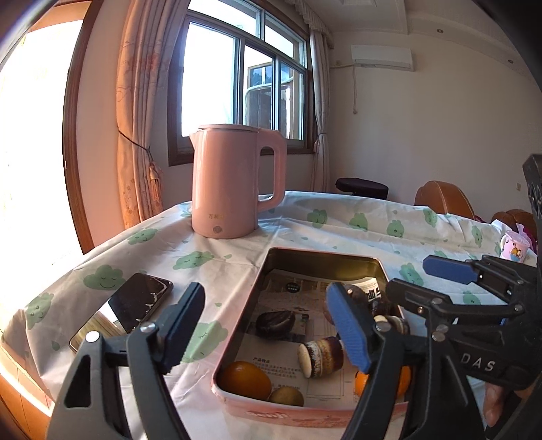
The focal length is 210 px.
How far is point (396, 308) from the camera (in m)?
0.162
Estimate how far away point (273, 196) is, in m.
0.421
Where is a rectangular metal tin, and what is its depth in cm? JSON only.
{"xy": [325, 262], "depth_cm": 26.4}
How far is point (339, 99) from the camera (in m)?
2.102
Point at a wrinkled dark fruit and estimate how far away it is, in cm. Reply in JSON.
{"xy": [275, 323], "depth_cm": 17.3}
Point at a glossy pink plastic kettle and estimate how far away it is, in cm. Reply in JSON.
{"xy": [233, 183], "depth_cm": 36.5}
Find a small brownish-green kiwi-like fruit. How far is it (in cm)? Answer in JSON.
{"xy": [288, 396], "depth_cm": 10.9}
